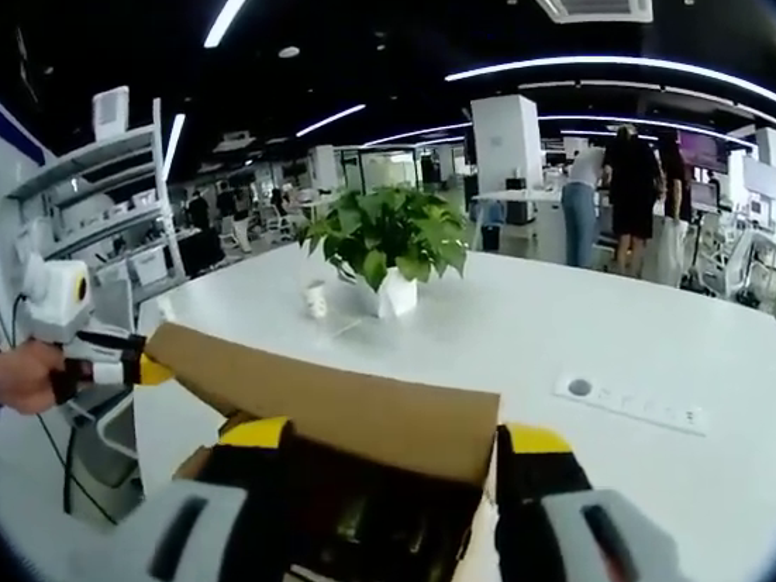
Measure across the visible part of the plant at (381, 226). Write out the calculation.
Real span ≈ 17.0 cm
Edge pixels: (377, 188), (387, 271)
Span in pixels = √((387 - 377)² + (271 - 188)²) = 84 px
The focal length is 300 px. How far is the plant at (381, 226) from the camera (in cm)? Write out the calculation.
Depth = focal length × real span / span in pixels = 300 × 17.0 / 84 = 60.7 cm
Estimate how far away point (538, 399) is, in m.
0.39
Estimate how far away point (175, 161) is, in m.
4.47
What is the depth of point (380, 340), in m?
0.61
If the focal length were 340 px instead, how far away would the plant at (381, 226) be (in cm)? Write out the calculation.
Depth = focal length × real span / span in pixels = 340 × 17.0 / 84 = 68.8 cm
